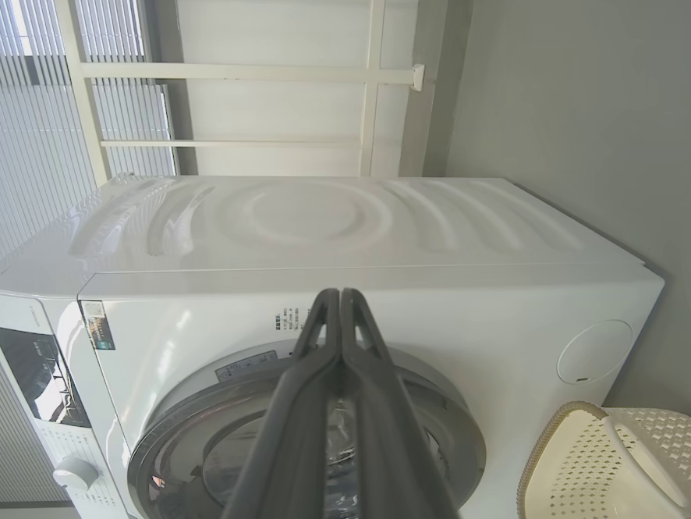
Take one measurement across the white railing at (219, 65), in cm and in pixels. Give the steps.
True size ≈ 78.8 cm
Edge pixels: (69, 71), (380, 60)
Size in pixels = √((380 - 69)² + (71 - 60)²) = 311 px
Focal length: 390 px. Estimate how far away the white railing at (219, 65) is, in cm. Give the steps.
Distance = focal length × true size / size in pixels = 390 × 78.8 / 311 = 98.8 cm
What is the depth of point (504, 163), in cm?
82.6
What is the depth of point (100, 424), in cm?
45.0
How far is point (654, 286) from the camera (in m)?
0.42
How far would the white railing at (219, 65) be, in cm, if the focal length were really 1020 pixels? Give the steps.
Distance = focal length × true size / size in pixels = 1020 × 78.8 / 311 = 258.4 cm
